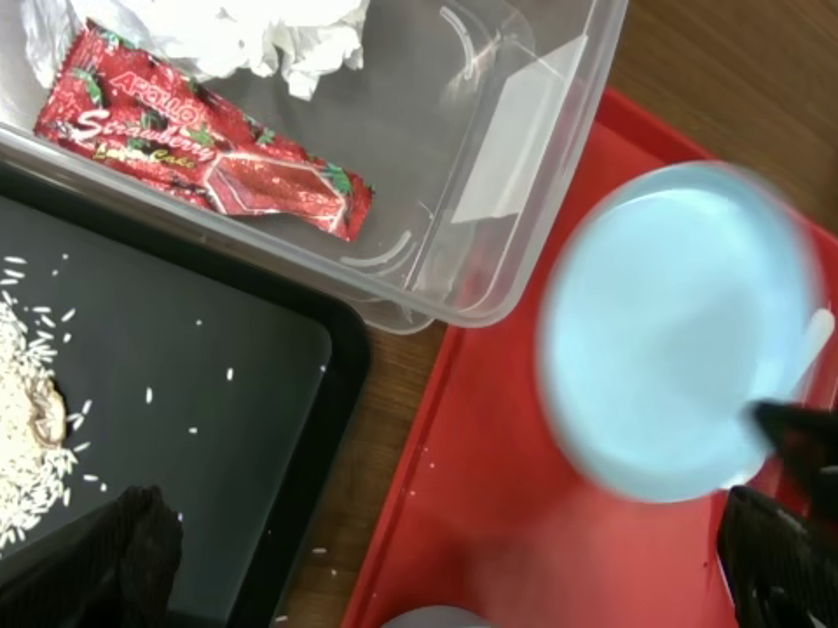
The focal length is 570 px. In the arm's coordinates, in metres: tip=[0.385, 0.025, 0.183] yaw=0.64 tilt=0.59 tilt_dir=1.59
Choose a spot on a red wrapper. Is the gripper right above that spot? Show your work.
Red wrapper: at (128, 114)
Spot straight below the gripper: (302, 389)
Error right in the picture ≈ -0.075 m
Error up in the picture ≈ 0.118 m
Picture right, in the arm's axes = (cos(yaw), sin(yaw)) = (cos(0.64), sin(0.64)) = (0.802, 0.597)
Picture up, in the arm's axes = (-sin(yaw), cos(yaw)) = (-0.597, 0.802)
Move = error right * picture right + error up * picture up = -0.075 * (0.802, 0.597) + 0.118 * (-0.597, 0.802) = (-0.131, 0.050) m
Target = tip + move = (0.385, 0.025) + (-0.131, 0.050) = (0.254, 0.075) m
Distance to move = sqrt((-0.131)^2 + 0.050^2) = 0.140 m
Lined up (within 0.02 m)? 0.140 >= 0.02, so no
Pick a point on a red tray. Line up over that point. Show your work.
Red tray: at (505, 541)
Spot straight below the gripper: (302, 389)
Error right in the picture ≈ 0.112 m
Error up in the picture ≈ -0.089 m
Picture right, in the arm's axes = (cos(yaw), sin(yaw)) = (cos(0.64), sin(0.64)) = (0.802, 0.597)
Picture up, in the arm's axes = (-sin(yaw), cos(yaw)) = (-0.597, 0.802)
Move = error right * picture right + error up * picture up = 0.112 * (0.802, 0.597) + (-0.089) * (-0.597, 0.802) = (0.143, -0.005) m
Target = tip + move = (0.385, 0.025) + (0.143, -0.005) = (0.528, 0.020) m
Distance to move = sqrt(0.143^2 + (-0.005)^2) = 0.143 m
Lined up before moving (within 0.02 m)? 0.143 >= 0.02, so no
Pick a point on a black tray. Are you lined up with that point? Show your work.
Black tray: at (144, 281)
Spot straight below the gripper: (302, 389)
Error right in the picture ≈ -0.069 m
Error up in the picture ≈ 0.049 m
Picture right, in the arm's axes = (cos(yaw), sin(yaw)) = (cos(0.64), sin(0.64)) = (0.802, 0.597)
Picture up, in the arm's axes = (-sin(yaw), cos(yaw)) = (-0.597, 0.802)
Move = error right * picture right + error up * picture up = -0.069 * (0.802, 0.597) + 0.049 * (-0.597, 0.802) = (-0.085, -0.002) m
Target = tip + move = (0.385, 0.025) + (-0.085, -0.002) = (0.300, 0.023) m
Distance to move = sqrt((-0.085)^2 + (-0.002)^2) = 0.085 m
Lined up (within 0.02 m)? 0.085 >= 0.02, so no
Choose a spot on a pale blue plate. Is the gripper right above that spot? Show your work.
Pale blue plate: at (680, 304)
Spot straight below the gripper: (302, 389)
Error right in the picture ≈ 0.218 m
Error up in the picture ≈ 0.046 m
Picture right, in the arm's axes = (cos(yaw), sin(yaw)) = (cos(0.64), sin(0.64)) = (0.802, 0.597)
Picture up, in the arm's axes = (-sin(yaw), cos(yaw)) = (-0.597, 0.802)
Move = error right * picture right + error up * picture up = 0.218 * (0.802, 0.597) + 0.046 * (-0.597, 0.802) = (0.147, 0.167) m
Target = tip + move = (0.385, 0.025) + (0.147, 0.167) = (0.532, 0.192) m
Distance to move = sqrt(0.147^2 + 0.167^2) = 0.222 m
Lined up (within 0.02 m)? 0.222 >= 0.02, so no
